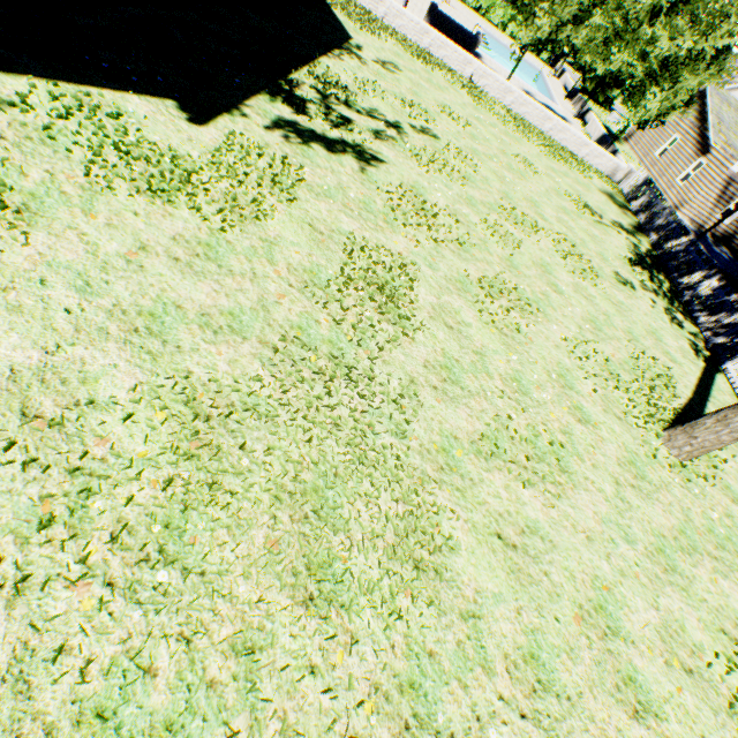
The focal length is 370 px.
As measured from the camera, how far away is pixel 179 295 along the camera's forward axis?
180 inches

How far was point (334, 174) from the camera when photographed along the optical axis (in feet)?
25.8

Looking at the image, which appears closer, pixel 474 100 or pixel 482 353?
pixel 482 353

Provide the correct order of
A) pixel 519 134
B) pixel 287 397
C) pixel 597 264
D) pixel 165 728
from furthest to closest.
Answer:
pixel 519 134 → pixel 597 264 → pixel 287 397 → pixel 165 728

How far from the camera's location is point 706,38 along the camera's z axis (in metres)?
17.4

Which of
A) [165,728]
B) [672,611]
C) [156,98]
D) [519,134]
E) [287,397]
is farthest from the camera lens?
[519,134]

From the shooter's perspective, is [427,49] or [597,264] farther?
[427,49]

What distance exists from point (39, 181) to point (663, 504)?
10.6 meters

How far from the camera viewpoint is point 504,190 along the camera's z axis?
1196cm

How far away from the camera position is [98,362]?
12.3 ft

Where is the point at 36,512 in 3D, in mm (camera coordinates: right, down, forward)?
(-2634, 1137, 2922)

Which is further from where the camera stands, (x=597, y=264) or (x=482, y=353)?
(x=597, y=264)

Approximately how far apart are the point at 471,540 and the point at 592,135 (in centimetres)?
3149

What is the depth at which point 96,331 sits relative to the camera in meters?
3.90

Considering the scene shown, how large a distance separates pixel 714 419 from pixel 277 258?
27.5 feet

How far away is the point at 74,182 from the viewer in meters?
4.84

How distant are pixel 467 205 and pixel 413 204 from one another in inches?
90.2

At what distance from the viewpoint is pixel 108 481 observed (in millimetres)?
3234

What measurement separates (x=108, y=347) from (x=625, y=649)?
695cm

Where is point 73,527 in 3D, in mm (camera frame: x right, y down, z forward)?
(-2378, 1275, 2967)

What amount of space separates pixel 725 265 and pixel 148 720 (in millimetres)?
30210

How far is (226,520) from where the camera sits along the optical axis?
3.46 meters

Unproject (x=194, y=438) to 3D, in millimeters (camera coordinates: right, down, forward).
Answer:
(-1766, 705, 3730)
